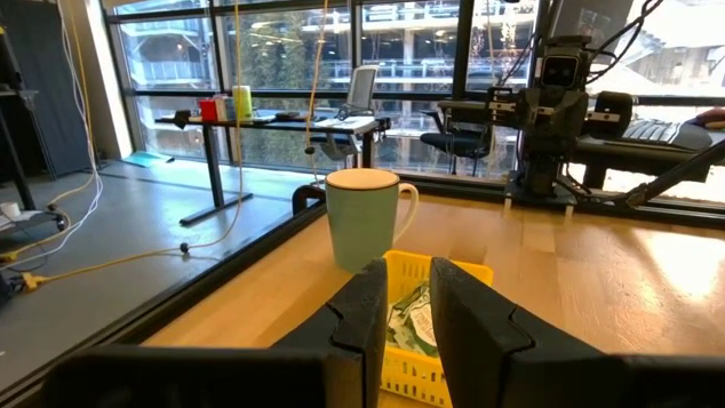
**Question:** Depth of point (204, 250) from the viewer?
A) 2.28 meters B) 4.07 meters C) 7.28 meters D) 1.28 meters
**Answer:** A) 2.28 meters

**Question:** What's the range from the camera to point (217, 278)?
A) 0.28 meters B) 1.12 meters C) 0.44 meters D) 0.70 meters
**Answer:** C) 0.44 meters

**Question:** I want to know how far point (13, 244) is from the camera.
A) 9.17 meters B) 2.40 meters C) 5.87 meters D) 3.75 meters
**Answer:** B) 2.40 meters

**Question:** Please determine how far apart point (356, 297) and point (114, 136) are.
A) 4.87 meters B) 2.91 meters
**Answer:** A) 4.87 meters

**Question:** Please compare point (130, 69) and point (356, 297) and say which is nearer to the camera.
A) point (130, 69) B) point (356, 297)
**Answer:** B) point (356, 297)

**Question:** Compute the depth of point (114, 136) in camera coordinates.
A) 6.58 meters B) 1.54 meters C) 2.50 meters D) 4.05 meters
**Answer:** D) 4.05 meters

